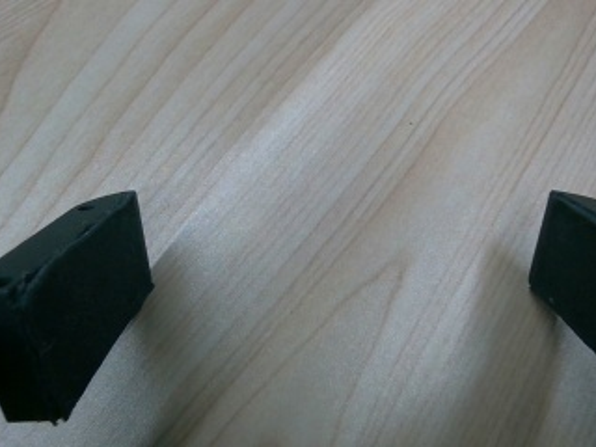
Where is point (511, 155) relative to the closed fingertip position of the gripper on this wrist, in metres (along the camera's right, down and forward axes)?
(0.049, -0.014, 0.000)

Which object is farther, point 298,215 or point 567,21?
point 567,21

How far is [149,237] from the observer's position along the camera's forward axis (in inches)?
4.01

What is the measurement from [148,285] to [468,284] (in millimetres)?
75

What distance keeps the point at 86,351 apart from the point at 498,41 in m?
0.135

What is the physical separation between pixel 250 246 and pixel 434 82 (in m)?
0.072

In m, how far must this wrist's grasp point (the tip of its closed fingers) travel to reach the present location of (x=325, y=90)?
0.035

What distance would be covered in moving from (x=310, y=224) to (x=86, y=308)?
0.178 feet

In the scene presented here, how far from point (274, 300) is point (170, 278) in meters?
0.026

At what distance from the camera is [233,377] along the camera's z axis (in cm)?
8.9

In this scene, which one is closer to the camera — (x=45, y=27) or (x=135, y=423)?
(x=135, y=423)

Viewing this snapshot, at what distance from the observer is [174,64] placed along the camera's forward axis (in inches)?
4.79

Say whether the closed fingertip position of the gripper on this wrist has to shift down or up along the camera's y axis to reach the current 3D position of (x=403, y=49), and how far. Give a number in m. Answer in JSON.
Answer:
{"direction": "up", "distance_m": 0.049}

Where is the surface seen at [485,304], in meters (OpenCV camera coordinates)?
(0.044, 0.019, 0.093)

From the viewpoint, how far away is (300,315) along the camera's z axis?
0.094m

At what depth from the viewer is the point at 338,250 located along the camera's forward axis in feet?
0.325

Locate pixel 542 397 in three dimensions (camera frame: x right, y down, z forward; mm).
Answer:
(54, 38, 85)

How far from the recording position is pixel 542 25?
4.91 inches

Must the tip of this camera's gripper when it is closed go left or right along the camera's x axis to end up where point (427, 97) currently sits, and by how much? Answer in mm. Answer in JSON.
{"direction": "right", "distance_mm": 28}

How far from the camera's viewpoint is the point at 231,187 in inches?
4.18

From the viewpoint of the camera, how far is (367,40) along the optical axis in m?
0.124

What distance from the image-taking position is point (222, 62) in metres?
0.121

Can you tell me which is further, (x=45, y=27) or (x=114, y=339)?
(x=45, y=27)

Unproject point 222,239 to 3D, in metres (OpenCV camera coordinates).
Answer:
(-0.019, 0.004, 0.101)

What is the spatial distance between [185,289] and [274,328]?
23mm

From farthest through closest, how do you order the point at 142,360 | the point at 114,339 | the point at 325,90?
the point at 325,90 > the point at 142,360 > the point at 114,339

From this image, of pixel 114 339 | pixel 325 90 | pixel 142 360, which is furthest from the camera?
pixel 325 90
